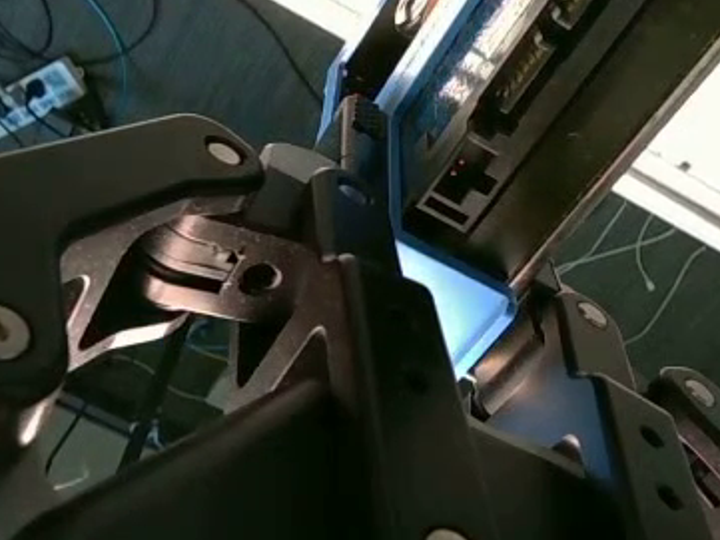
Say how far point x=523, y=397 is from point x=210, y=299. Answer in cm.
5.3 centimeters
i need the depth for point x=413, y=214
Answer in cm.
13.5 centimeters
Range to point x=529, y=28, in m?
0.119 meters
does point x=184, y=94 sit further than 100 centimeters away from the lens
yep
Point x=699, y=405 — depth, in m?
0.125 meters
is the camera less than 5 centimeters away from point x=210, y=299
nope
